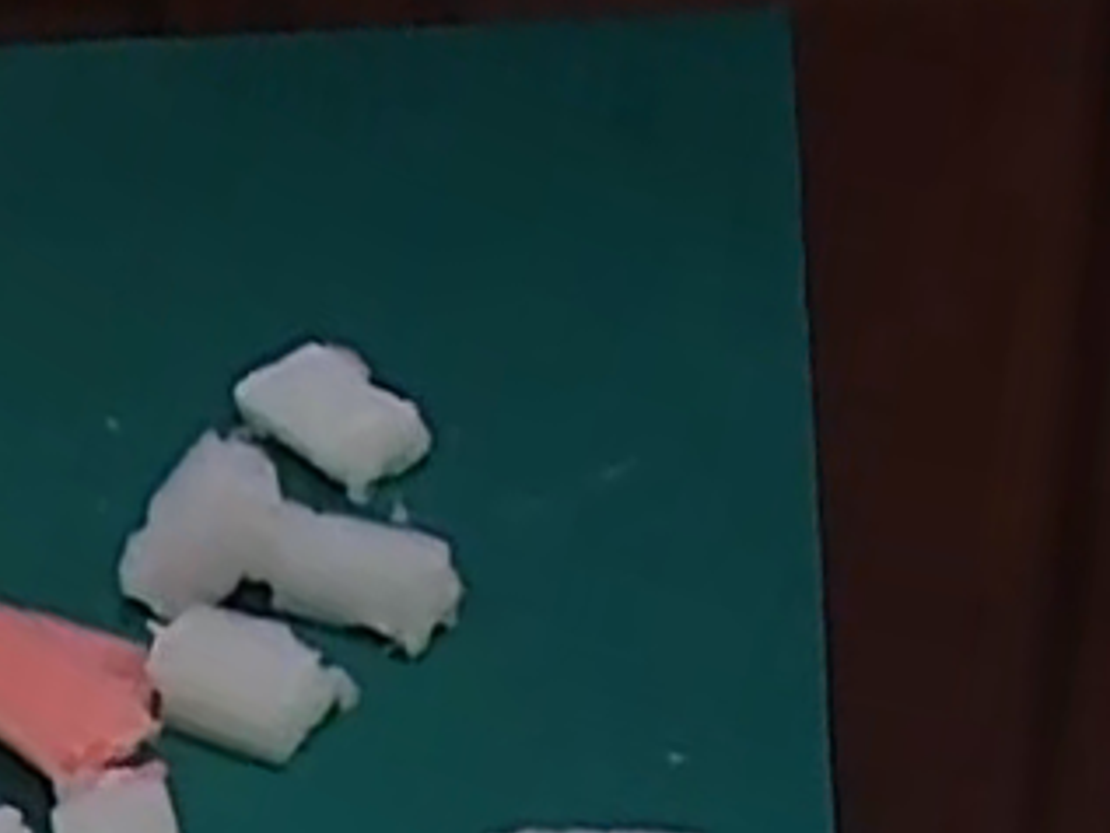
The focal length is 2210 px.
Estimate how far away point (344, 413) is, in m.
0.632
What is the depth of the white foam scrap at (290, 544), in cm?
57.7
